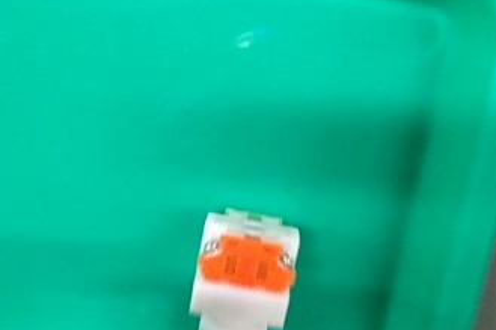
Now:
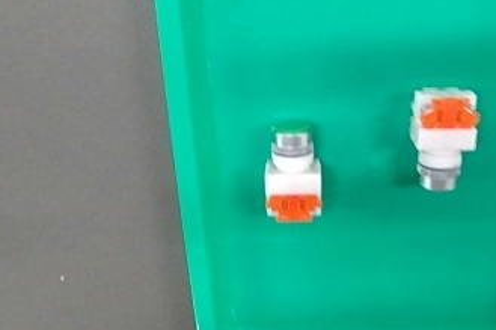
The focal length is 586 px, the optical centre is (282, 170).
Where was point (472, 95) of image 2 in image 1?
[294, 237]
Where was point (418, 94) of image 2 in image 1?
[211, 219]
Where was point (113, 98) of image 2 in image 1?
out of view
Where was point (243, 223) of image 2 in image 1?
out of view
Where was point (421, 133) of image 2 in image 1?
[199, 286]
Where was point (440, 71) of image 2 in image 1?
[259, 188]
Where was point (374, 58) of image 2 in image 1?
[156, 147]
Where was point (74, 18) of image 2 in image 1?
out of view
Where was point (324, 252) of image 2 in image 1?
out of view
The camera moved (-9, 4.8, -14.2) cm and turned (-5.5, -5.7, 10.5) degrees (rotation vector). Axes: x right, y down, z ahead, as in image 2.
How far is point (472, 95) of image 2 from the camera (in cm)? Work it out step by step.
In image 1: (294, 237)
Lens distortion: small
Without the rotation = (294, 237) rotated by (5.5, 5.7, -10.5) degrees = (359, 172)
Shift in x = 359 − 472 = -113 px
Pixels from centre = 359 − 282 = 77 px
Depth = (focal length × move right − pixels from centre × move ahead) / shift = (586 × (-9) − 77 × (-14.2)) / (-113) = (-5274 − (-1093.4)) / (-113) = -4180.6 / (-113) = 37.0 cm
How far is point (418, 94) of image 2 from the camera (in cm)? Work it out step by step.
In image 1: (211, 219)
Lens distortion: small
Without the rotation = (211, 219) rotated by (5.5, 5.7, -10.5) degrees = (274, 169)
Shift in x = 274 − 418 = -144 px
Pixels from centre = 274 − 282 = -8 px
Depth = (focal length × move right − pixels from centre × move ahead) / shift = (586 × (-9) − (-8) × (-14.2)) / (-144) = (-5274 − 113.6) / (-144) = -5387.6 / (-144) = 37.4 cm
